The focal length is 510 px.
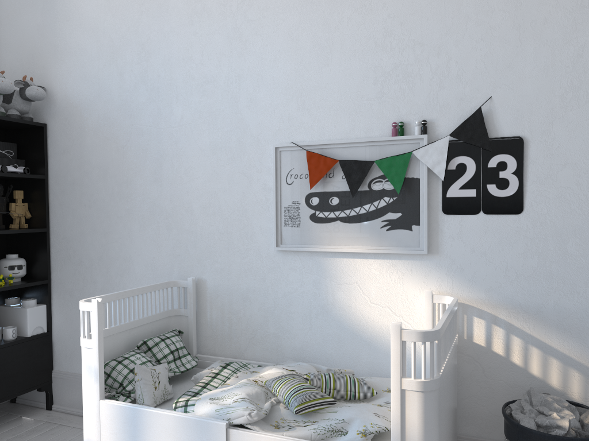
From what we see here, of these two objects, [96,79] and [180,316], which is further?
[96,79]

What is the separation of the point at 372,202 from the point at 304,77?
2.15ft

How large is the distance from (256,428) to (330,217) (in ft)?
3.11

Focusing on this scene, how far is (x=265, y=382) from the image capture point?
1926mm

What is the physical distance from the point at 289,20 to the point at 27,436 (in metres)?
2.47

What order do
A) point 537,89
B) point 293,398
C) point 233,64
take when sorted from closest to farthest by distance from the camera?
point 293,398, point 537,89, point 233,64

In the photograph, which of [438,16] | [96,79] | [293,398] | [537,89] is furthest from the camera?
[96,79]

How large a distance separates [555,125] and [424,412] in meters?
1.19

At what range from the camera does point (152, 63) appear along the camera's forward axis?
2.65m

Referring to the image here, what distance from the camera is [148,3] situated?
8.68 ft

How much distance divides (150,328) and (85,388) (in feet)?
1.54

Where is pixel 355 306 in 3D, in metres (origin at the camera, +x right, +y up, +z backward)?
(0.27, -0.36, -2.26)

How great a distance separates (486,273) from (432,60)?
2.94ft

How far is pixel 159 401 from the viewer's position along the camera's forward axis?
6.63 ft

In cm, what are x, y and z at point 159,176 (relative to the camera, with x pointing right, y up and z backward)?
(-70, 25, -266)

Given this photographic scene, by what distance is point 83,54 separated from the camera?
2831 mm

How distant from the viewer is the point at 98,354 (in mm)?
1966

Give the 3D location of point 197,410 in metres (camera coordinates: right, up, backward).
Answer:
(-0.35, -0.68, -1.86)

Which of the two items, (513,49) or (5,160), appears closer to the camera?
(513,49)

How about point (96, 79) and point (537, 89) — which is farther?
point (96, 79)

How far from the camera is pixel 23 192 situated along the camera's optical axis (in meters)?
3.01

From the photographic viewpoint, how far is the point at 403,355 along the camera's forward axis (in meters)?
1.51

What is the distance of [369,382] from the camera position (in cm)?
199
